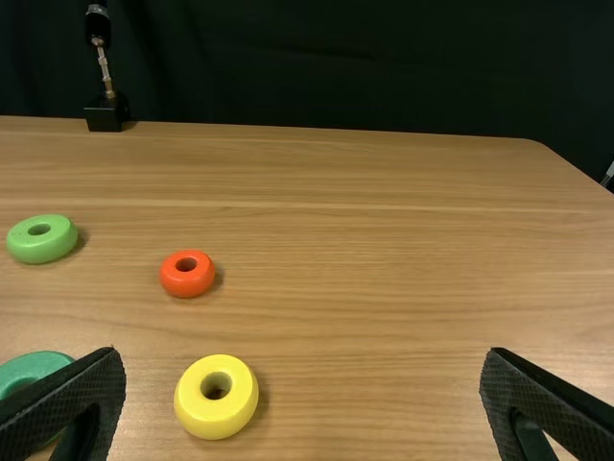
(1) How far does the camera sit from the surface at (255, 280)? A rough figure will do.
Solution: Approximately 319 millimetres
(2) The surface at (72, 198) from the surface at (255, 280), distance? A rough figure will do.
Solution: Approximately 237 millimetres
(3) is the camera less than 200 millimetres away from the surface at (84, 206)
Reply YES or NO.
Solution: NO
(4) Depth of the surface at (364, 132) from the viewer? A rough figure will do.
Solution: Approximately 610 millimetres
(5) what is distance of the surface at (335, 82) to the camera
A rough figure will do.
Solution: Approximately 673 millimetres
(6) The surface at (364, 132) and the surface at (335, 82): distance? A rough figure will do.
Solution: Approximately 132 millimetres
(7) Compute the norm of the vector from the surface at (506, 58) to the surface at (63, 424). A rough figure will do.
Solution: Approximately 782 millimetres
